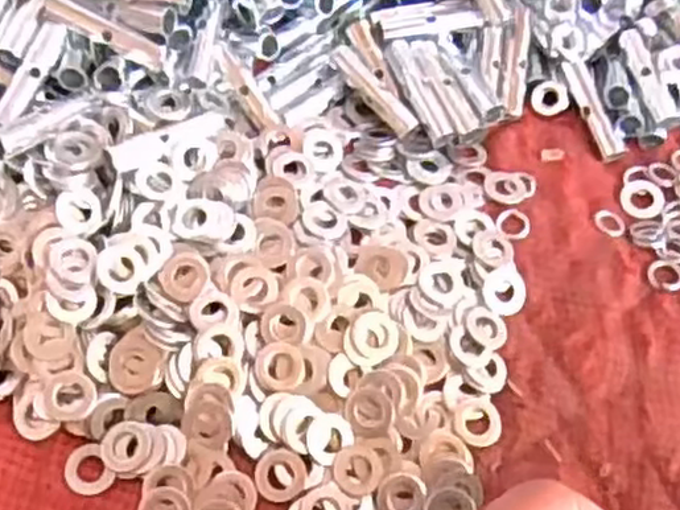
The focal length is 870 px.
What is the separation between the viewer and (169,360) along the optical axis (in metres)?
0.271

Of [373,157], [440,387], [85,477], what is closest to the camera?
[85,477]

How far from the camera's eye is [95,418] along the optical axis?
10.45 inches

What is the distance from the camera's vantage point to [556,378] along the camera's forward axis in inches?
11.59

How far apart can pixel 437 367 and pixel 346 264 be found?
46mm

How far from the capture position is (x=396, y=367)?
11.28 inches

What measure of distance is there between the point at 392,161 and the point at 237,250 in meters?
0.074

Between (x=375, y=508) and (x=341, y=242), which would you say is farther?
(x=341, y=242)

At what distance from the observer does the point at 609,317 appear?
0.990 ft

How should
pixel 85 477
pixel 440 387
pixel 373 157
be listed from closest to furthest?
pixel 85 477, pixel 440 387, pixel 373 157

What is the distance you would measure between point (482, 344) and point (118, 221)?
12.8 centimetres

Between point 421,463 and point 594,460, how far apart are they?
0.056 m

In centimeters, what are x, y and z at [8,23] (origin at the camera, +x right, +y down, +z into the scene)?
(-11.5, -8.1, 30.1)

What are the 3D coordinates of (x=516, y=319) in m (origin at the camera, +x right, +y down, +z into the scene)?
(0.061, 0.022, 0.305)

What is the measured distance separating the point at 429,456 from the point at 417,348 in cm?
3.6

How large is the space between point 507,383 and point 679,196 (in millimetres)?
103

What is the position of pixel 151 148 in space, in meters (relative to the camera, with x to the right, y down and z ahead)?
(-0.064, -0.036, 0.295)

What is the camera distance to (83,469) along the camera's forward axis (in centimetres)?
26.1

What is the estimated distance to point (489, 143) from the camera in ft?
1.129

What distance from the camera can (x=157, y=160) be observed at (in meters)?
0.297

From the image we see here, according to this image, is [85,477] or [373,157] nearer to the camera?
[85,477]

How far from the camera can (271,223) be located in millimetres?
297

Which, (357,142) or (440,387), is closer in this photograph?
(440,387)
